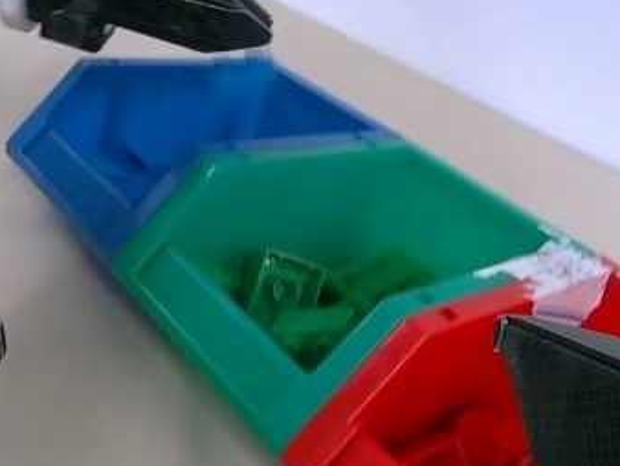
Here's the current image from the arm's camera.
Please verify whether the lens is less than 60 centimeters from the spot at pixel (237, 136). Yes
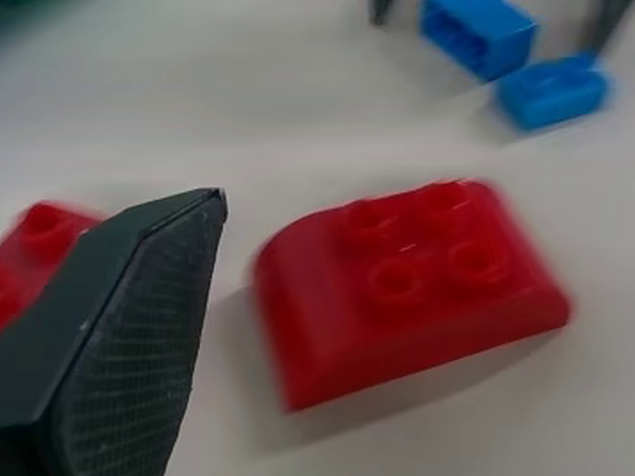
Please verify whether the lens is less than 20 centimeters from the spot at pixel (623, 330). Yes
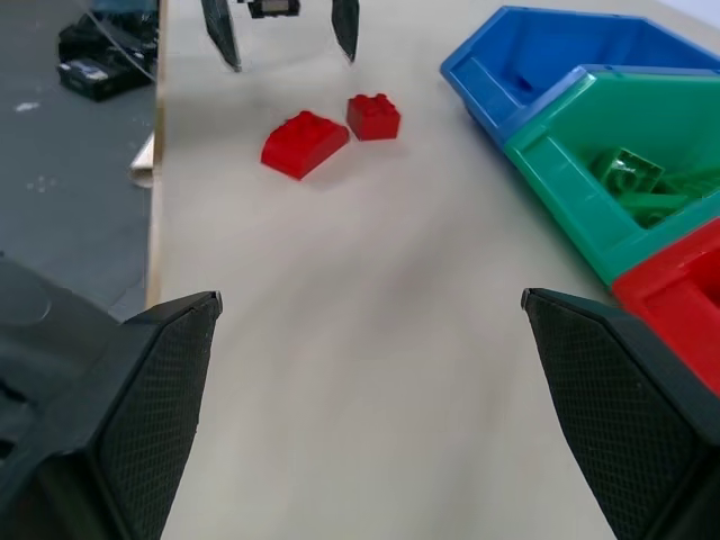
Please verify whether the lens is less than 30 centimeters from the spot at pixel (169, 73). No
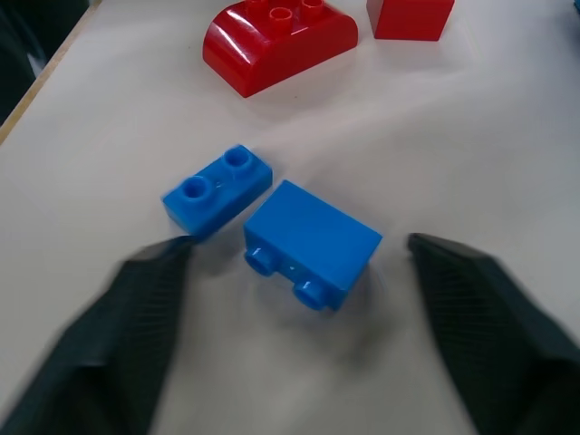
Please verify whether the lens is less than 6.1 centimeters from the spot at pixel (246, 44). No
